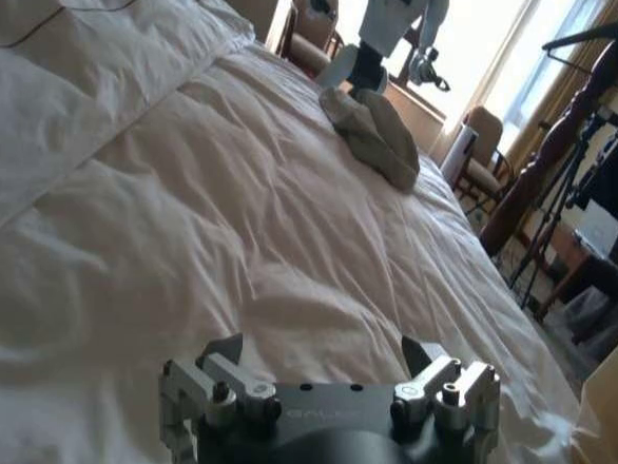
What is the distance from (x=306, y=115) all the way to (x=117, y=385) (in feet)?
3.023

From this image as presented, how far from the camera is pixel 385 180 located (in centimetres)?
114.5

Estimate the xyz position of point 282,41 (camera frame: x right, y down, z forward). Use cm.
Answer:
(-24.6, -130.7, 311.6)

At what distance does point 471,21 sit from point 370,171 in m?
3.967

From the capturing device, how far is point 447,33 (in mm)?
4202

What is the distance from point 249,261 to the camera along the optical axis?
543 millimetres

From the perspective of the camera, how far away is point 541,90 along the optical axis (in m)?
4.374

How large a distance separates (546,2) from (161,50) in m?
4.890

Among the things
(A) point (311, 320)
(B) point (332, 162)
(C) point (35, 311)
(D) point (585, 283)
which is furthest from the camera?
(D) point (585, 283)

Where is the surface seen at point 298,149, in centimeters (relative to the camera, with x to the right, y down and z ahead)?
(-2.6, -16.2, 89.0)

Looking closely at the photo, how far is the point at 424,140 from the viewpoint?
14.981 ft

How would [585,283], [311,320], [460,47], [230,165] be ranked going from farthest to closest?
[460,47] → [585,283] → [230,165] → [311,320]

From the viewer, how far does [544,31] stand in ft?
13.588

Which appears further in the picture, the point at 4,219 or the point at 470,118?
the point at 470,118

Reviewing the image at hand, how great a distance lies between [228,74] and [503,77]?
175.42 inches

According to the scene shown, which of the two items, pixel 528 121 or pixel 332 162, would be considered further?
pixel 528 121

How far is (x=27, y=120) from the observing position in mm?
431

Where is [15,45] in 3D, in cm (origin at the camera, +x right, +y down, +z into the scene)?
(-43.3, -20.5, 49.7)

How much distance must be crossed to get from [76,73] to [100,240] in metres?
0.245

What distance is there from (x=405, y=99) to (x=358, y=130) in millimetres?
3515

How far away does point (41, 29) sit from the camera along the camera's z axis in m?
0.537

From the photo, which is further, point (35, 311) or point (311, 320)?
point (311, 320)

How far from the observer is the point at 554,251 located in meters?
3.550
